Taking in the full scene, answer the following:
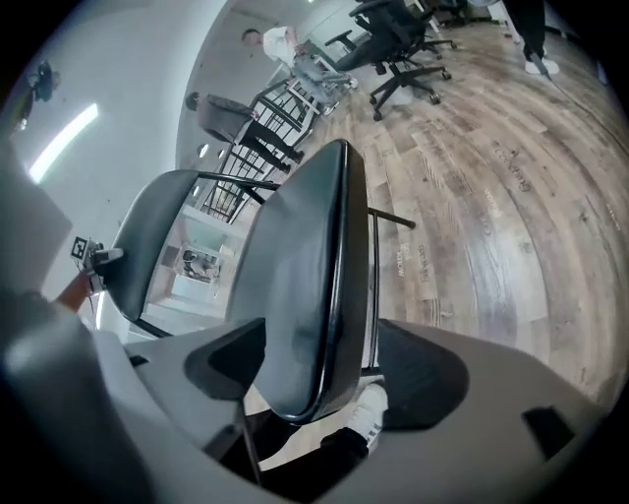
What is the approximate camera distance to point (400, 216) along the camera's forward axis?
50.4 cm

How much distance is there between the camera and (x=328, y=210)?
11.9 centimetres

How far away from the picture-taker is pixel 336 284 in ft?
0.33

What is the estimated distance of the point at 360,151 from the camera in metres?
0.85
